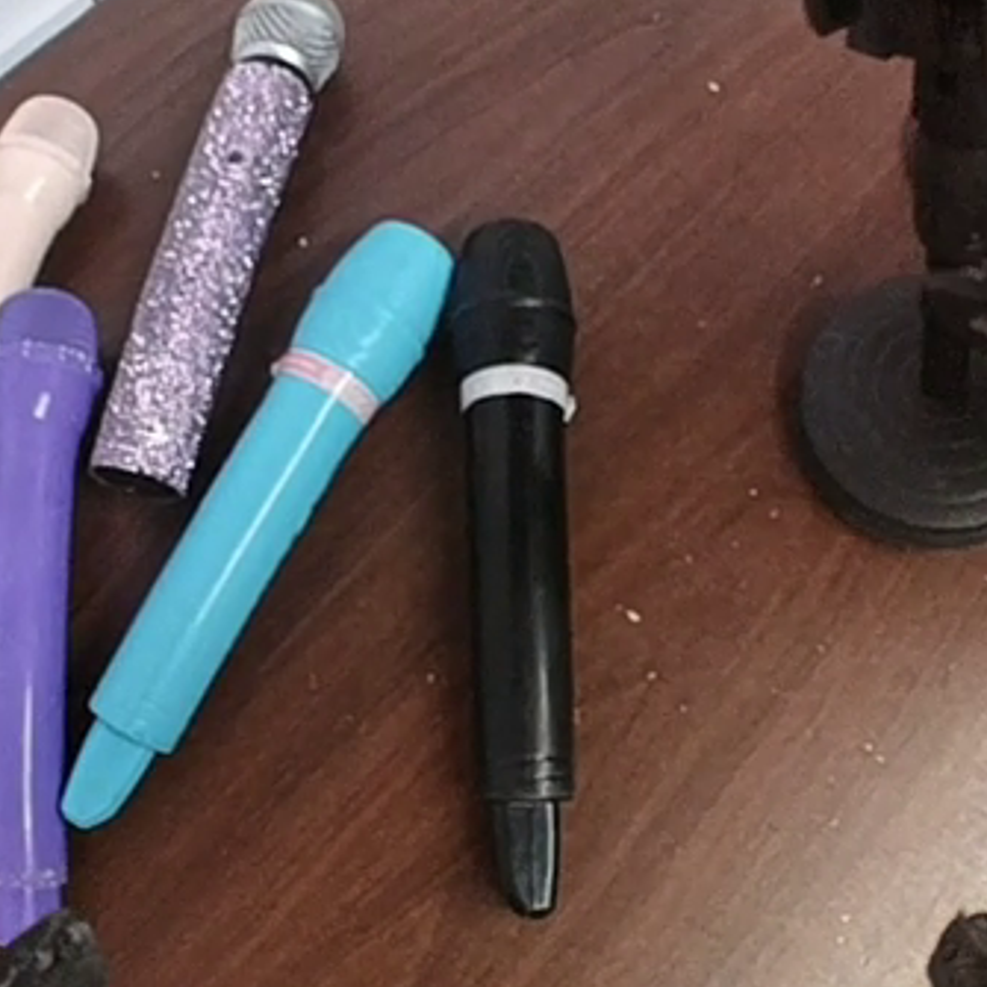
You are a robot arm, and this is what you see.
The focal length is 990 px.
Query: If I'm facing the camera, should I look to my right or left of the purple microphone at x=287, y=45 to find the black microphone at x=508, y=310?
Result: Left
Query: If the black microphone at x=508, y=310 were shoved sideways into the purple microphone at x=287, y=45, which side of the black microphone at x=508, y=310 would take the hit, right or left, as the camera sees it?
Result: Left
